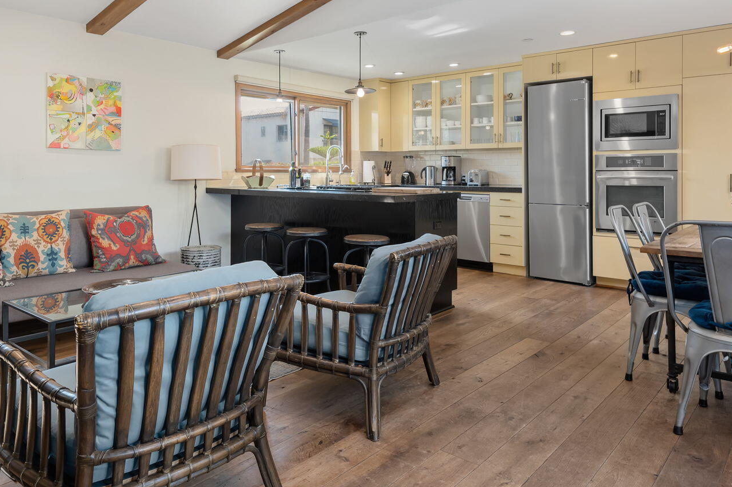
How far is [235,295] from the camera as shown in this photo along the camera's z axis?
5.10 ft

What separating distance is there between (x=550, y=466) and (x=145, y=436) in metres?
1.50

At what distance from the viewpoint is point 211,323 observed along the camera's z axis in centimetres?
154

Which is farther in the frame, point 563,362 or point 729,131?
point 729,131

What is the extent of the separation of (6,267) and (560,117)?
4873 mm

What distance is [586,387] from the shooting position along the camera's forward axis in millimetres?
3014

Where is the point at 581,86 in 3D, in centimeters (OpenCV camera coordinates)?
(204, -151, 531)

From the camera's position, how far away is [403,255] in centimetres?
235

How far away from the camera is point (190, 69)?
16.9ft

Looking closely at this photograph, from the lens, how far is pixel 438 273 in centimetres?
276

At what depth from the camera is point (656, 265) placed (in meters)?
3.38

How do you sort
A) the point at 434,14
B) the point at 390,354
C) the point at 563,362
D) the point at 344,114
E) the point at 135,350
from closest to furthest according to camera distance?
the point at 135,350 → the point at 390,354 → the point at 563,362 → the point at 434,14 → the point at 344,114

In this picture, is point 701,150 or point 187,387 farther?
point 701,150

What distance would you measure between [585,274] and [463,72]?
8.78ft

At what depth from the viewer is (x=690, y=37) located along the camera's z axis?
477 cm

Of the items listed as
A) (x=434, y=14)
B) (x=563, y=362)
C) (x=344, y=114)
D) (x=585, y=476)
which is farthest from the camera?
(x=344, y=114)

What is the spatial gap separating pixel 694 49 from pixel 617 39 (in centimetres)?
62

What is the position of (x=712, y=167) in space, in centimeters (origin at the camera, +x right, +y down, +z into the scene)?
(291, -66, 484)

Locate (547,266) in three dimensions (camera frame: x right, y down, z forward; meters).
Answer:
(1.80, 0.21, 5.75)

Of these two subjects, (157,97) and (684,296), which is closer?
(684,296)

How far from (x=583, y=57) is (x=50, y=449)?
17.5 ft

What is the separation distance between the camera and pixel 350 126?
7136 millimetres

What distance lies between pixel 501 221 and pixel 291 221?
2.35 m
